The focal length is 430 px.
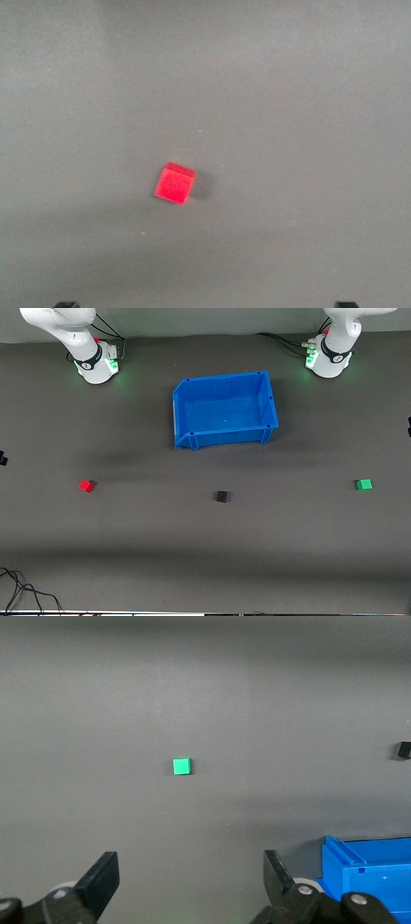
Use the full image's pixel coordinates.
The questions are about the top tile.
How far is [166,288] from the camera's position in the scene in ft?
1.85

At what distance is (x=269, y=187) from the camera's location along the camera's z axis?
1.754 ft

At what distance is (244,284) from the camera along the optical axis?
559 millimetres

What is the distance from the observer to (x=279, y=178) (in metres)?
0.53

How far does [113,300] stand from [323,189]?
12.22 inches

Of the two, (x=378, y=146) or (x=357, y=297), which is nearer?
(x=378, y=146)

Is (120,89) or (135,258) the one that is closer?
(120,89)

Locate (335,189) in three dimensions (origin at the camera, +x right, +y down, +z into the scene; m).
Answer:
(0.162, 0.044, 0.530)

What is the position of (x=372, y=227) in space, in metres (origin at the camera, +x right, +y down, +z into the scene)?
(0.212, 0.093, 0.536)

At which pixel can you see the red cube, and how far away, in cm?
(174, 182), 51.0 cm

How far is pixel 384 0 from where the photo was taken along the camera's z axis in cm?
48.9

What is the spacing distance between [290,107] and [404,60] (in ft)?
0.47

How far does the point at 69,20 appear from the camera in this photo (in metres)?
0.51

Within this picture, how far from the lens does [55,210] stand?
55.4 cm

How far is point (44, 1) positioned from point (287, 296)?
18.45 inches

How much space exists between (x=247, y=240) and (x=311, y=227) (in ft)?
0.27

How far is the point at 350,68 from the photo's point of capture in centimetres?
50.4

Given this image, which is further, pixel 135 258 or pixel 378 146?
pixel 135 258
